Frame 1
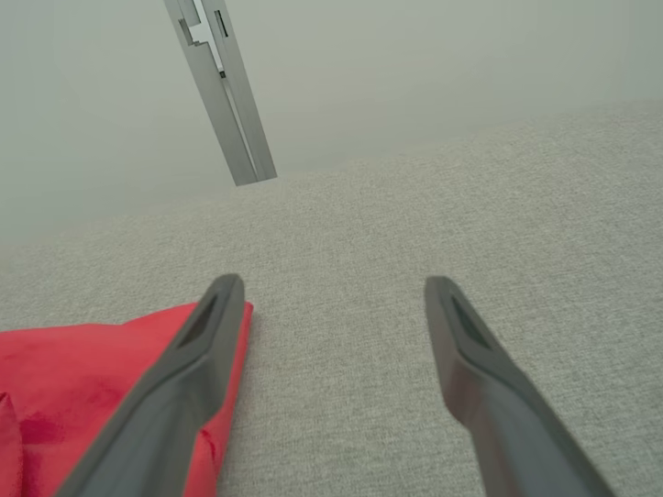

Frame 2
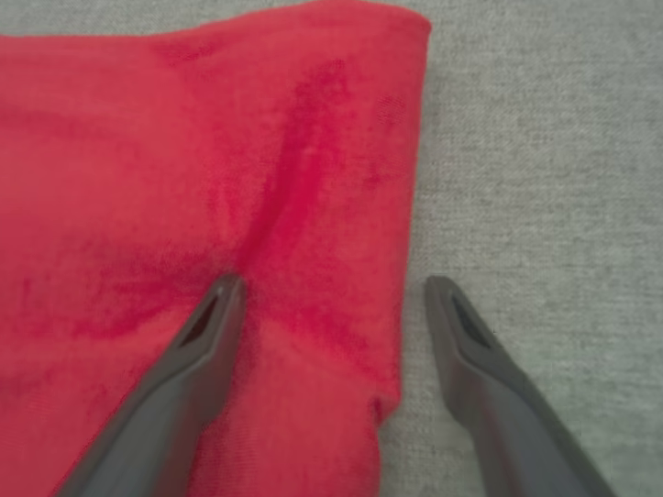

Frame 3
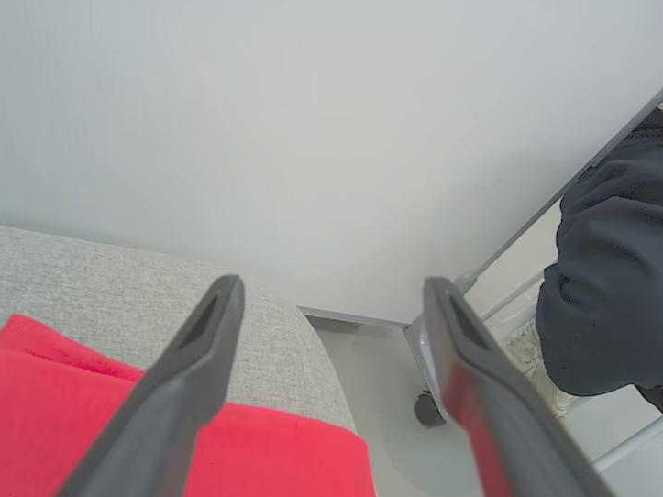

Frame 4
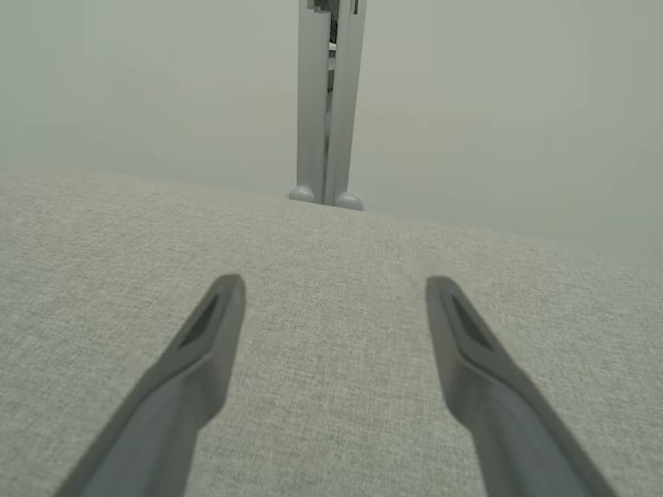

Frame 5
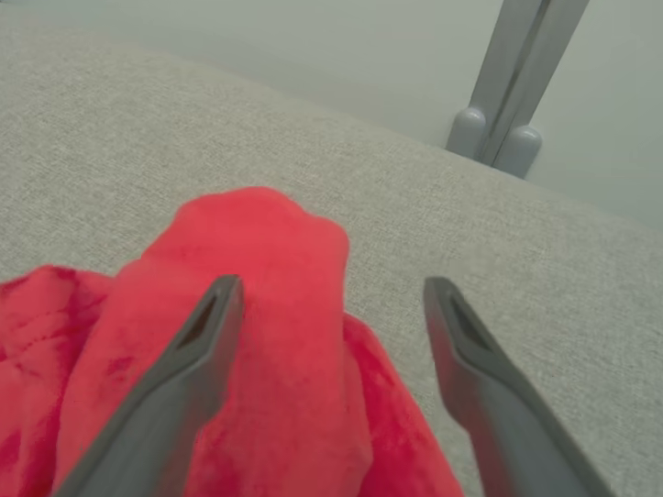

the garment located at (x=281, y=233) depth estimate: 13.4 cm.
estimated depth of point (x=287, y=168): 27.0 cm.
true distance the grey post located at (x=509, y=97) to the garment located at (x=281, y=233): 48.7 cm.
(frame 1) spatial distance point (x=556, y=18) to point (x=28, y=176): 85.9 cm.
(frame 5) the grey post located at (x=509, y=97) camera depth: 53.2 cm.
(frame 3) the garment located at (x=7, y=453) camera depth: 14.2 cm.
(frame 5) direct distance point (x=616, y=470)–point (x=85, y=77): 38.4 cm.
